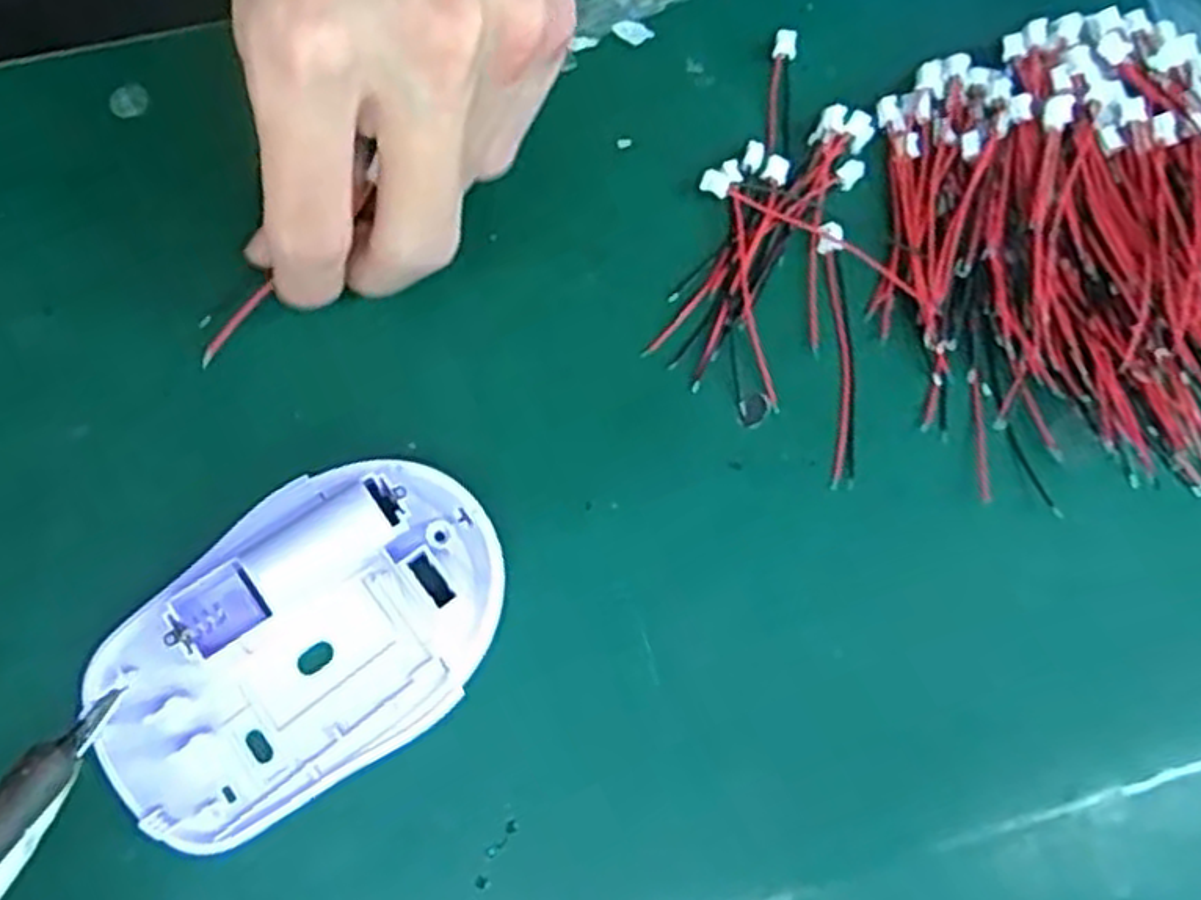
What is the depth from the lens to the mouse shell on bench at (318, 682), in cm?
22.7
